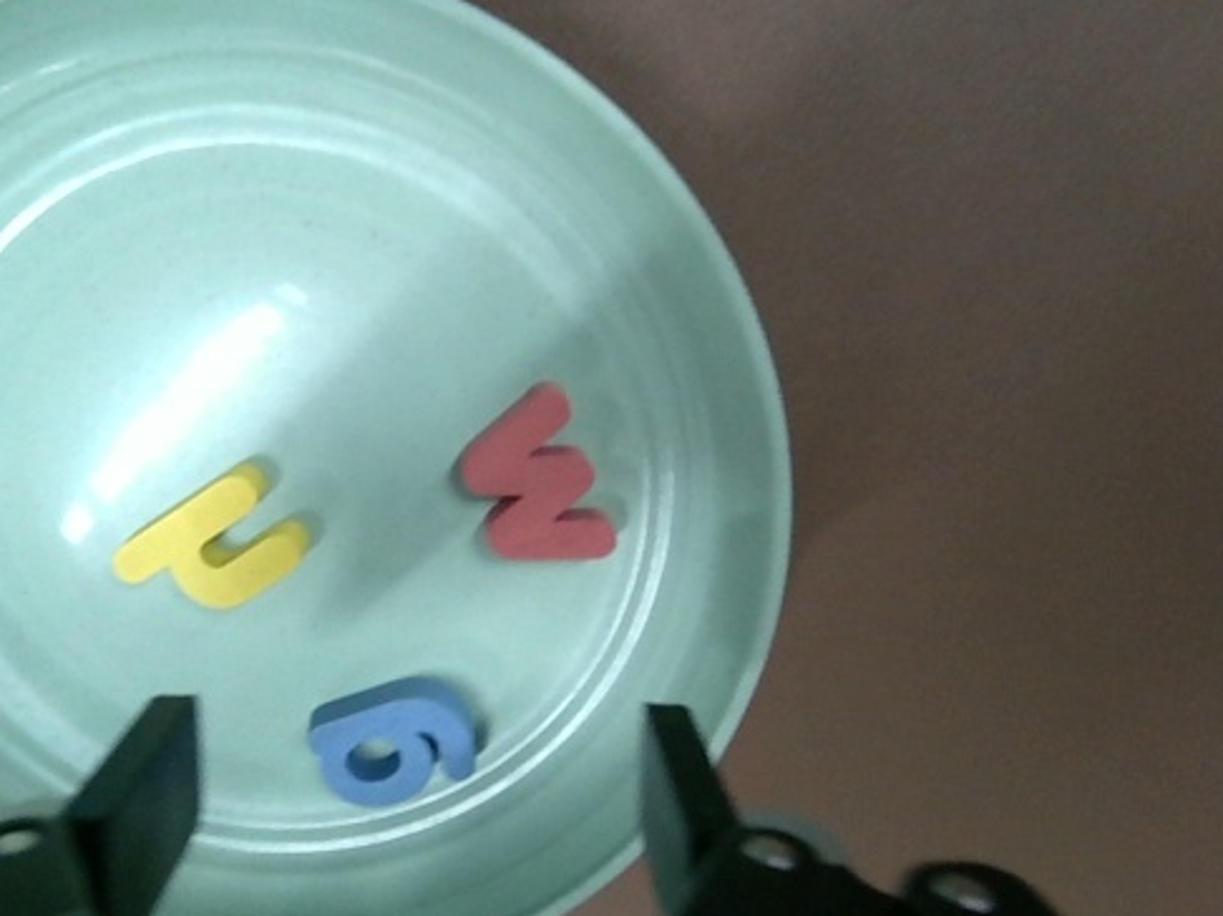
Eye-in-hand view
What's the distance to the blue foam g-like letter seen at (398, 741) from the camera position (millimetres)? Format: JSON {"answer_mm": 204}
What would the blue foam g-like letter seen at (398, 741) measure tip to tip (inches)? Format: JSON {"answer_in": 1.4}
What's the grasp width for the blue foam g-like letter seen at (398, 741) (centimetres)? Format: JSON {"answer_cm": 2.5}
